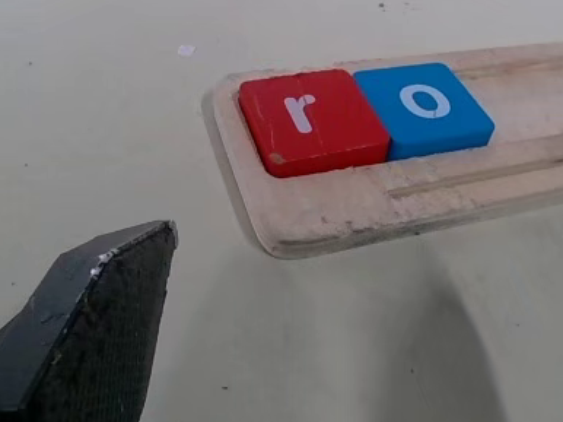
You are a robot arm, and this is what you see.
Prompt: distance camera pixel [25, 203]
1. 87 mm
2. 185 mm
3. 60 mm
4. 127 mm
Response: 4

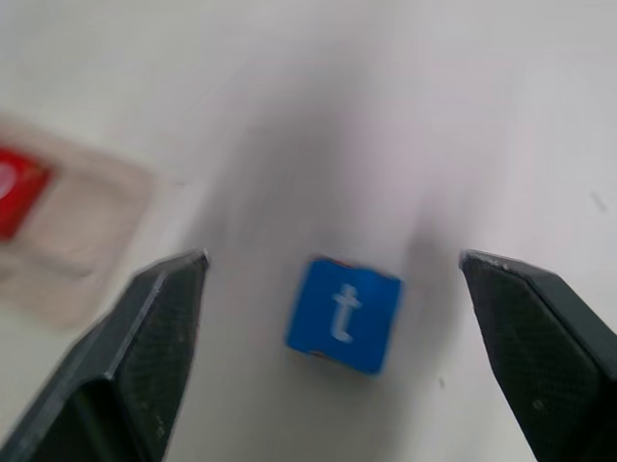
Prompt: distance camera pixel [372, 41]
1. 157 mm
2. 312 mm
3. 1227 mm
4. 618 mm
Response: 1

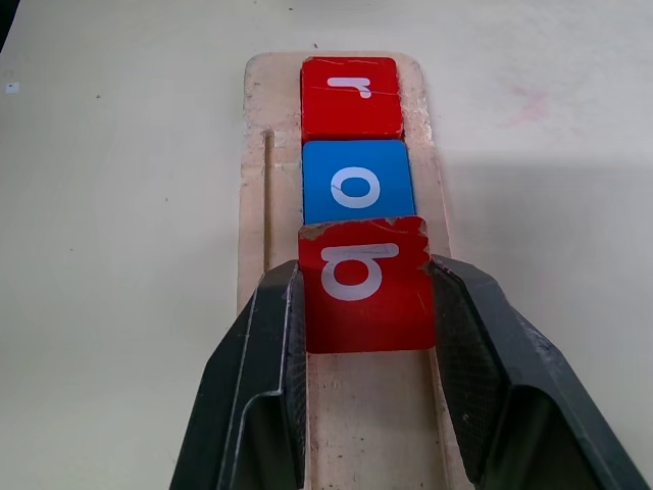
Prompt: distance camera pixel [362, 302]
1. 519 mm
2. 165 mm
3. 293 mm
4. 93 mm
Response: 4

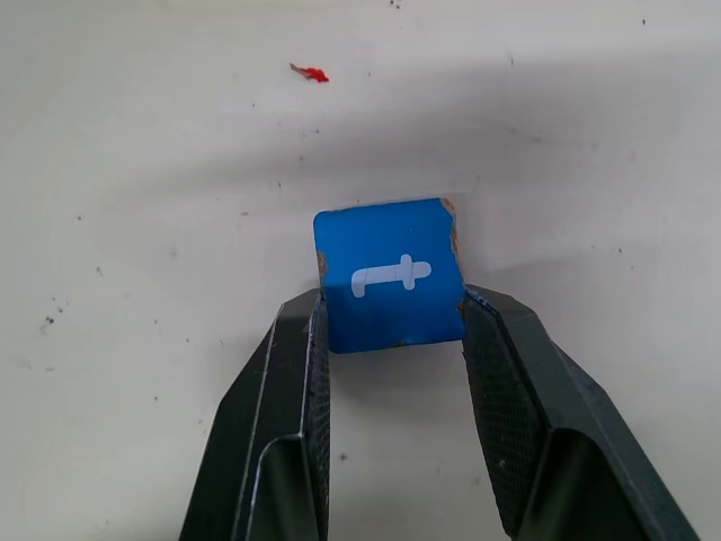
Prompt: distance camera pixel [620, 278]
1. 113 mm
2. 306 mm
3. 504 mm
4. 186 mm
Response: 1

